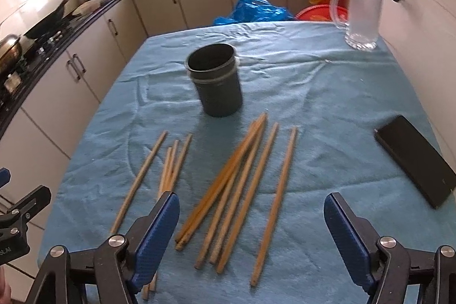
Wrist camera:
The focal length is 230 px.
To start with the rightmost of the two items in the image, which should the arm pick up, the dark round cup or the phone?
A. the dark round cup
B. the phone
B.
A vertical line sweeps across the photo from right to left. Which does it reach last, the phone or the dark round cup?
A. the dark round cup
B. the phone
A.
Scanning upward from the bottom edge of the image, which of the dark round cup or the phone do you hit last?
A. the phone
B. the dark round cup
B.
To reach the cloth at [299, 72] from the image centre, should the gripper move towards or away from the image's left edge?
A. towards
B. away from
B.
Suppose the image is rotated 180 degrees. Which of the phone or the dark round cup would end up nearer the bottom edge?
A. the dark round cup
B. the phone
A.
